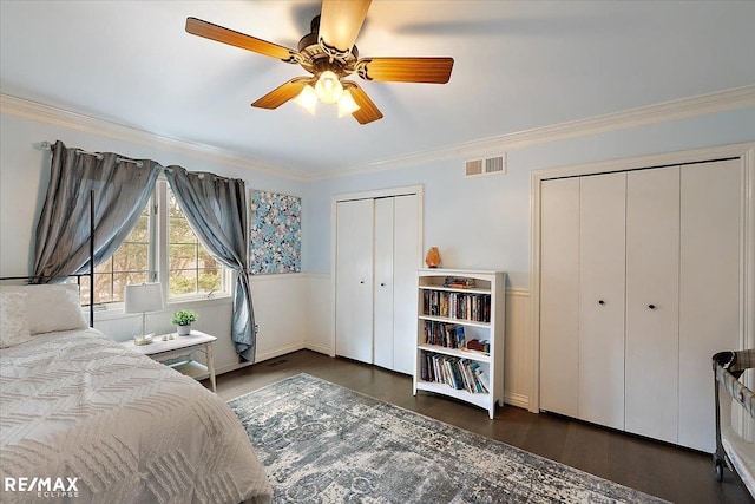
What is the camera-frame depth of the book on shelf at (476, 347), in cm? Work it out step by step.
Opposite edges: (466, 342), (490, 347)
Actual size across the line of sight ≈ 21.7 cm
Apparent size = √((490 − 466)² + (347 − 342)²) = 25 px
Focal length ≈ 330 px
Depth = focal length × actual size ÷ apparent size = 330 × 21.7 ÷ 25 = 286.4 cm
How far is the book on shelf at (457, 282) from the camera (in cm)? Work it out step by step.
Opposite edges: (444, 281), (474, 283)
Actual size across the line of sight ≈ 29.1 cm
Apparent size = √((474 − 444)² + (283 − 281)²) = 30 px
Depth = focal length × actual size ÷ apparent size = 330 × 29.1 ÷ 30 = 320.1 cm
